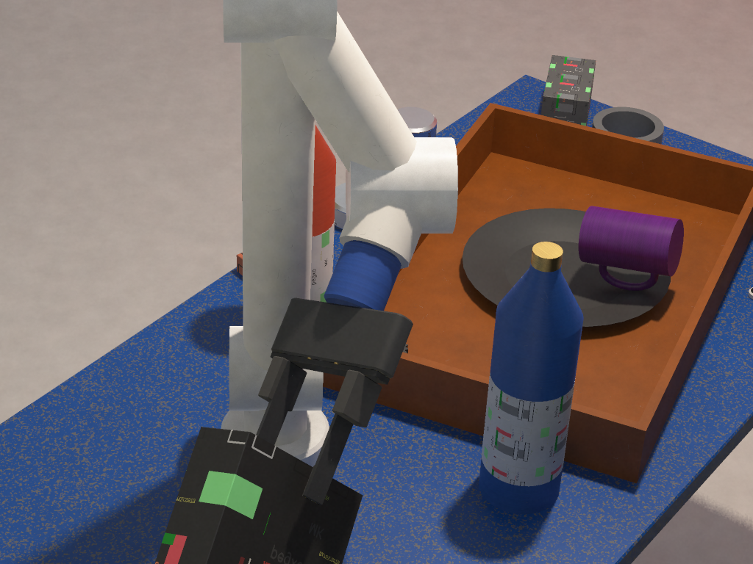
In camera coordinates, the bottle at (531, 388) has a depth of 1.69 m.
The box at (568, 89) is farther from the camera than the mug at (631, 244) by 0.37 m.
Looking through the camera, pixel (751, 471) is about 3.10 m away.
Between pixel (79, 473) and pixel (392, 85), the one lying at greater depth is pixel (392, 85).
